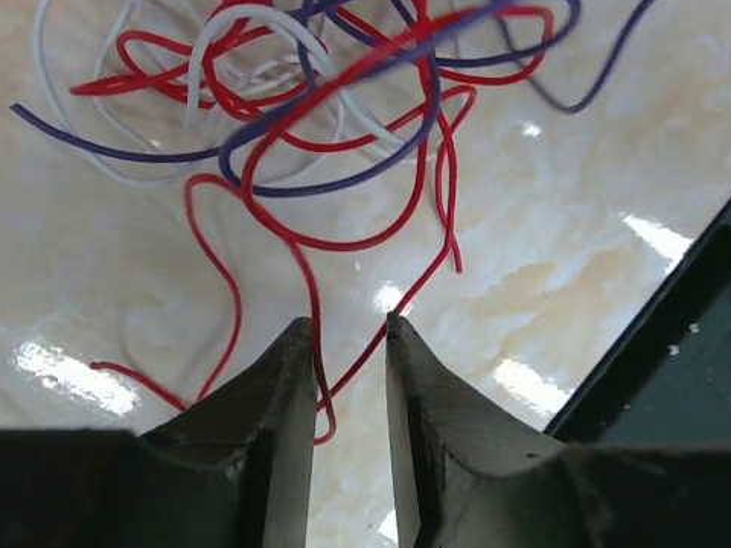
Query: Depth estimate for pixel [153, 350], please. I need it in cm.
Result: around 16.7 centimetres
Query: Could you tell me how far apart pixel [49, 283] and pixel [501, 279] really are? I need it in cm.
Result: around 13.0 centimetres
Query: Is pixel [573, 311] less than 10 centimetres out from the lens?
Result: no
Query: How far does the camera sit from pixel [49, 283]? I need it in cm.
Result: around 15.5 centimetres
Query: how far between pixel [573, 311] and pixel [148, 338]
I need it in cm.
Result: around 13.2 centimetres
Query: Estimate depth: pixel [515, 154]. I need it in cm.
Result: around 17.4 centimetres
